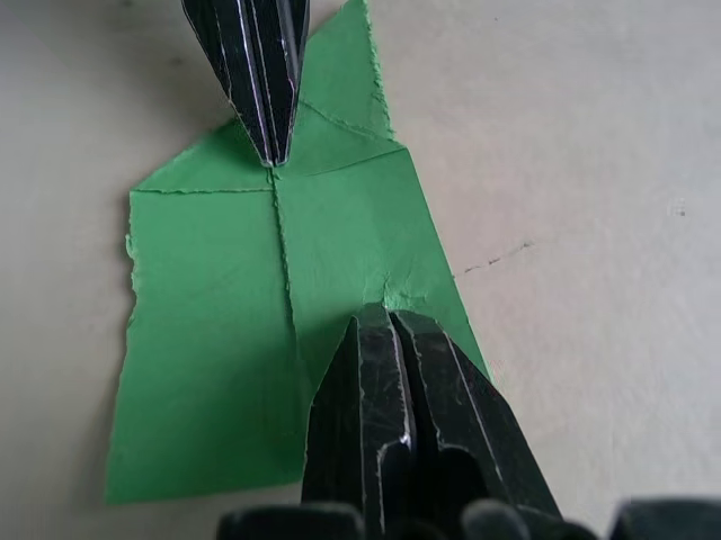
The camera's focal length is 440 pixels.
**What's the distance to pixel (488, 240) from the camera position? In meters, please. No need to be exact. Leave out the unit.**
0.12

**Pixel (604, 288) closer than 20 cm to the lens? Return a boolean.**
true

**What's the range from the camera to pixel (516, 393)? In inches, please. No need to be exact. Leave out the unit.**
4

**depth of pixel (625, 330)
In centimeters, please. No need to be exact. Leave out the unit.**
11

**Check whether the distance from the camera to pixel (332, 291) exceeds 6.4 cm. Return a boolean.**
true

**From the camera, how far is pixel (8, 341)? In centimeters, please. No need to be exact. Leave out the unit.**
10

